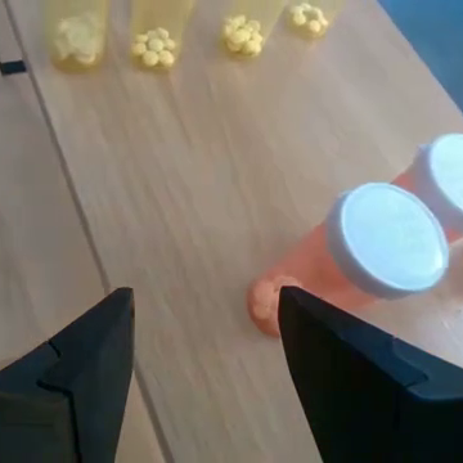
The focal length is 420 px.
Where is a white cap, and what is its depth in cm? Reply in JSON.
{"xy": [387, 238], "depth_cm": 9.3}
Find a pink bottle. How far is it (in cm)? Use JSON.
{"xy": [369, 257], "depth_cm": 9.0}
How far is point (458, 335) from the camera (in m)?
0.16
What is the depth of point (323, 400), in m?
0.08
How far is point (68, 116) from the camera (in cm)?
15.9
